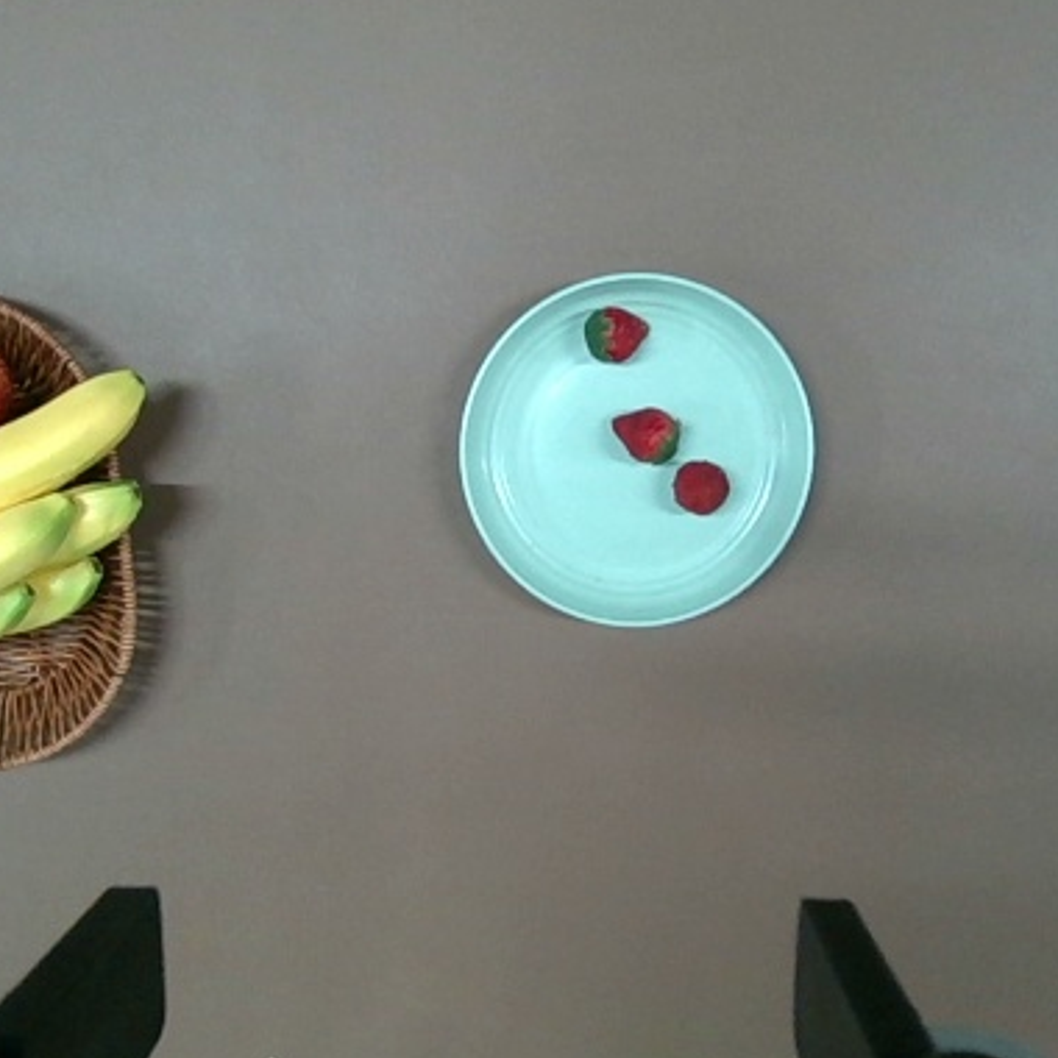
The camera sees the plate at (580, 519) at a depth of 635 millimeters.
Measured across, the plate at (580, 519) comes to 198 millimeters.
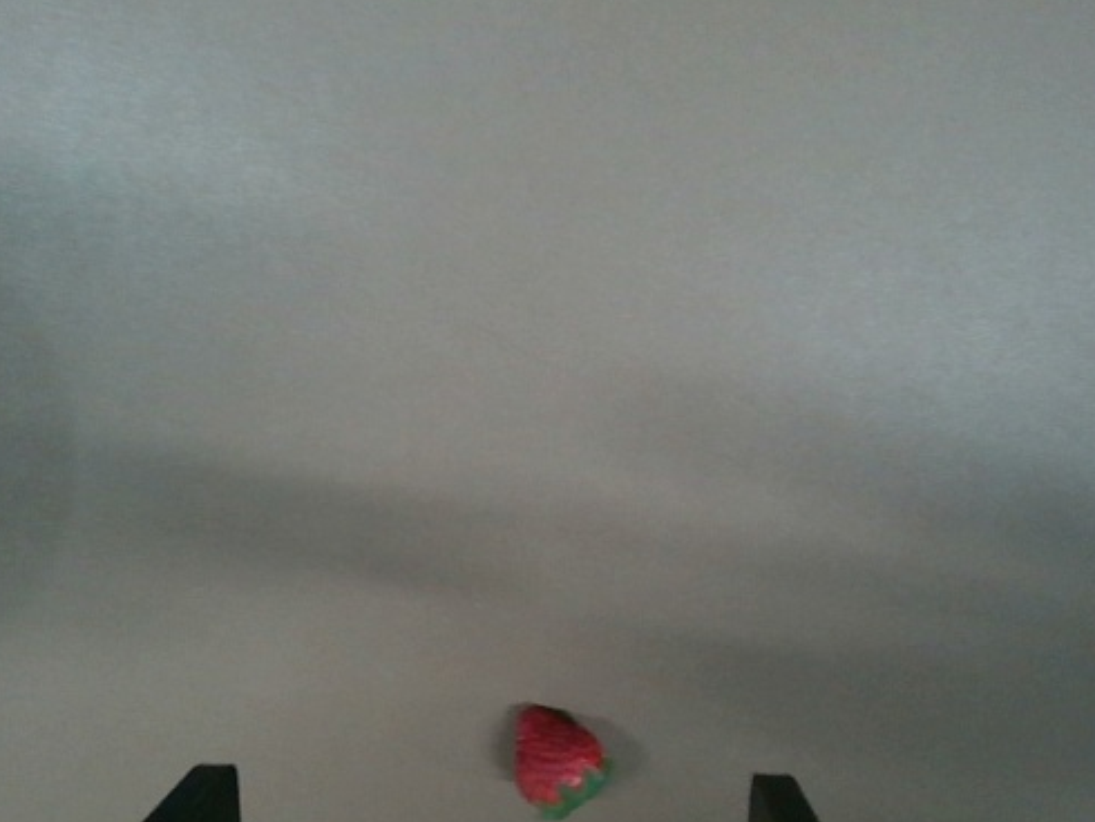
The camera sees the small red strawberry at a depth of 290 millimeters.
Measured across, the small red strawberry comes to 35 millimeters.
